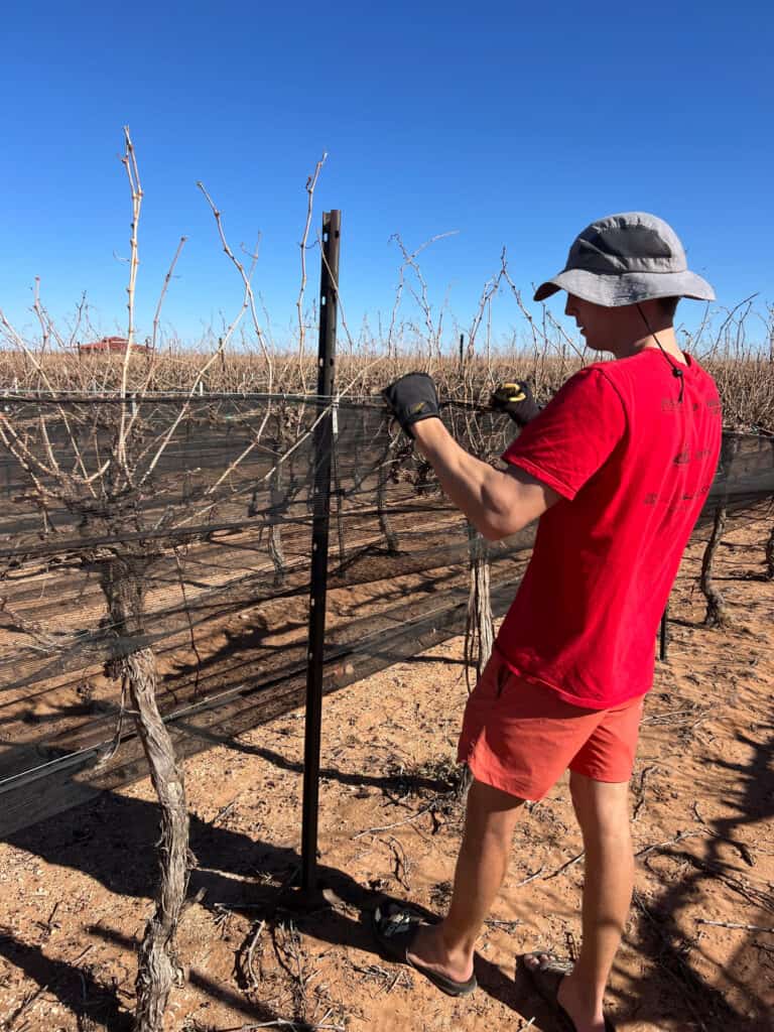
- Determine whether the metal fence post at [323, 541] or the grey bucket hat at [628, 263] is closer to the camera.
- the grey bucket hat
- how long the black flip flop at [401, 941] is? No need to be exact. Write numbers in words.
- thirty-two centimetres
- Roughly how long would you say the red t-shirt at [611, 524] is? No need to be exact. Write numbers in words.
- sixty-nine centimetres
